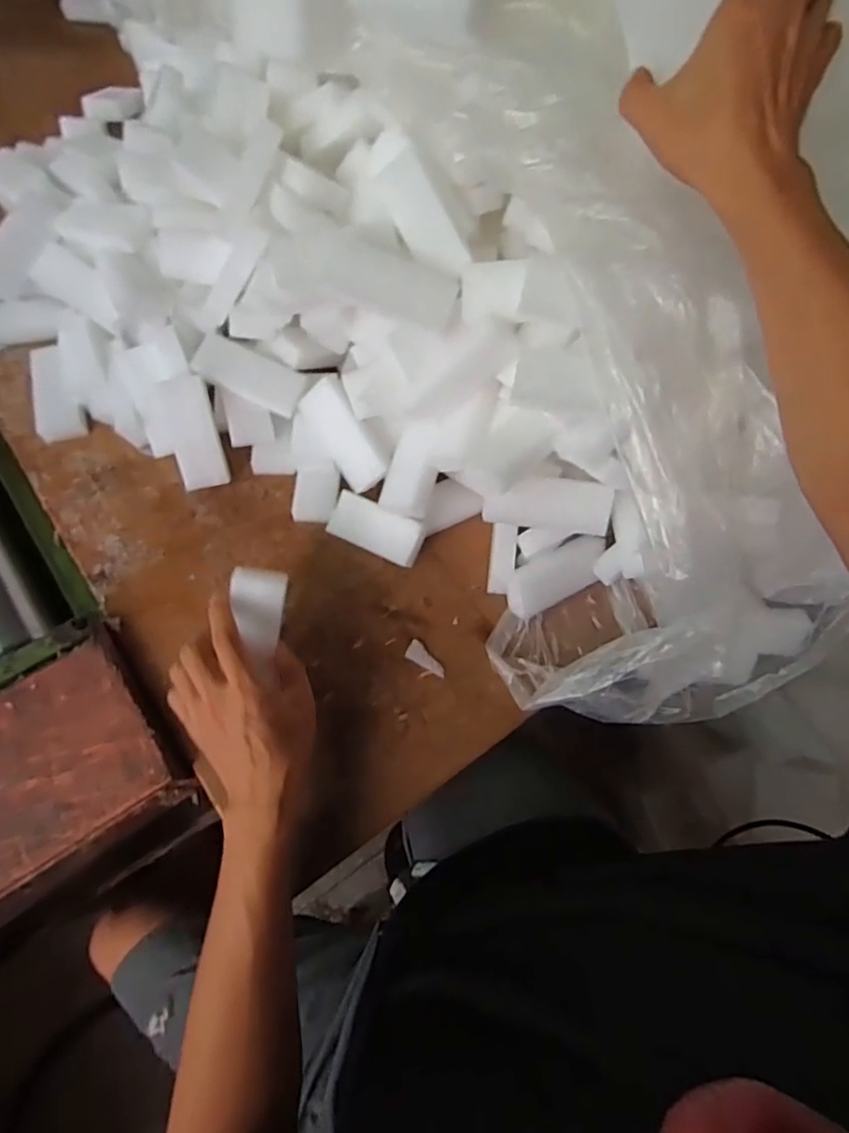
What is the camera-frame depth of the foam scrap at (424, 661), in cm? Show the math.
Opposite edges: (407, 646), (444, 674)
Actual size across the view ≈ 4.1 cm
Size in pixels = sqrt((444 - 407)^2 + (674 - 646)^2) = 46 px
Focal length ≈ 610 px
Depth = focal length * actual size / size in pixels = 610 * 4.1 / 46 = 54.4 cm
